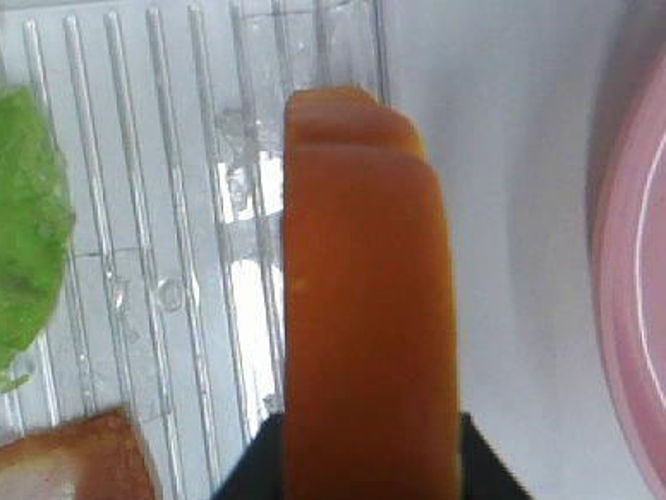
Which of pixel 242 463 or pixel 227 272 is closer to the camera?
pixel 242 463

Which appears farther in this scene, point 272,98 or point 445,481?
point 272,98

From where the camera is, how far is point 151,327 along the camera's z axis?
242 millimetres

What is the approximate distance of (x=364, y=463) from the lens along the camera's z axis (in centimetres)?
8.4

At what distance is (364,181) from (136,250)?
0.158m

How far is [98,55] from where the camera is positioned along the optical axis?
230mm

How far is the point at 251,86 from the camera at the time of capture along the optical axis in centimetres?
22.8

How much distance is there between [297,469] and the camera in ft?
0.275

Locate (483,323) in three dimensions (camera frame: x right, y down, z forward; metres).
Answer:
(0.042, 0.021, 0.237)

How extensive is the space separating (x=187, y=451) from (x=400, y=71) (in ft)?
0.407

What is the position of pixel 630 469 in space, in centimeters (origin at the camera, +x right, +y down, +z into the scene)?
(8.5, 6.3, 24.1)

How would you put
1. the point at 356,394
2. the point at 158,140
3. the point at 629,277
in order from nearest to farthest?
the point at 356,394 → the point at 629,277 → the point at 158,140

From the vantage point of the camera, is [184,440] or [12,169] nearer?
[12,169]

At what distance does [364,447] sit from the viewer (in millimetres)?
84

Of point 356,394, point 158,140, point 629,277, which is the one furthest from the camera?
point 158,140

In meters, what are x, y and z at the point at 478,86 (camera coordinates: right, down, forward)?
(0.039, -0.044, 0.225)

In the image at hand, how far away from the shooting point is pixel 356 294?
86mm

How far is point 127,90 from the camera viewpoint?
23.1 cm

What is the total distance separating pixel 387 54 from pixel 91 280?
0.103 metres

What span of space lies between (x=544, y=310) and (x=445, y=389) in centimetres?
15.6

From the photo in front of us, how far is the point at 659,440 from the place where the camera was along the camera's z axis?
0.739 feet

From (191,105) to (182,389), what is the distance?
8.0 centimetres

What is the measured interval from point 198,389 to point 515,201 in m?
0.104
